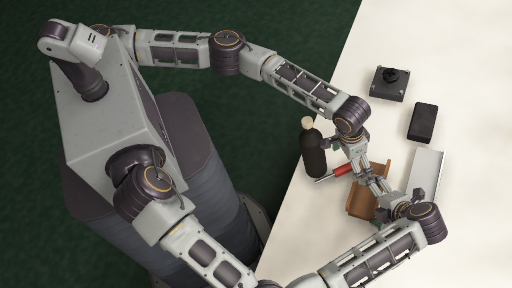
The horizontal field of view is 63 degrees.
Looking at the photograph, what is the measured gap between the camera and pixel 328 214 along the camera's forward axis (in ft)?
4.018

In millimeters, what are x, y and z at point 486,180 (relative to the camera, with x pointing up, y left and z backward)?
(-104, -654, -1195)

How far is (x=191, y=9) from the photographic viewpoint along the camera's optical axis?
10.432 feet

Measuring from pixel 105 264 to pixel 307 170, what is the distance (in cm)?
142.6

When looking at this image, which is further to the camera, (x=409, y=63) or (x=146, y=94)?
(x=409, y=63)

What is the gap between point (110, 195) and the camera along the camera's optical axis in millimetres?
1012

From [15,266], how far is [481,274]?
2257 mm

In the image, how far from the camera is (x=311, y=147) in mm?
1145

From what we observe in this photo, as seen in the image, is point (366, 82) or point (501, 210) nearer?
point (501, 210)

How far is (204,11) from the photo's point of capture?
10.302 feet

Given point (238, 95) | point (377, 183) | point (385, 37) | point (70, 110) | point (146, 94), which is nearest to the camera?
point (70, 110)

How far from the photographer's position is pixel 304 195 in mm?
1270

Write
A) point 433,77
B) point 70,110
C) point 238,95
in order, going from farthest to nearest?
point 238,95 > point 433,77 > point 70,110

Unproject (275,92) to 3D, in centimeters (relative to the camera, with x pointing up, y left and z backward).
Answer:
(31.9, -12.1, -260.4)

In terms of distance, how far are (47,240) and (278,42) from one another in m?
1.853

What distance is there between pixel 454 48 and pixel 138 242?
1.238 metres

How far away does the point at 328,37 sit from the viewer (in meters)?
2.773

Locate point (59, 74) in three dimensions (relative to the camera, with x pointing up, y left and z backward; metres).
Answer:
(0.169, 0.478, -1.025)

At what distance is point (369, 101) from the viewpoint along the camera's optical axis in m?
1.411

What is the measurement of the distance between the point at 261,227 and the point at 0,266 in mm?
1509

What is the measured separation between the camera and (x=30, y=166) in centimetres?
263.7

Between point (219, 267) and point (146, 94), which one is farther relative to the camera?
point (146, 94)

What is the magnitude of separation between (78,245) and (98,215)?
1365 mm
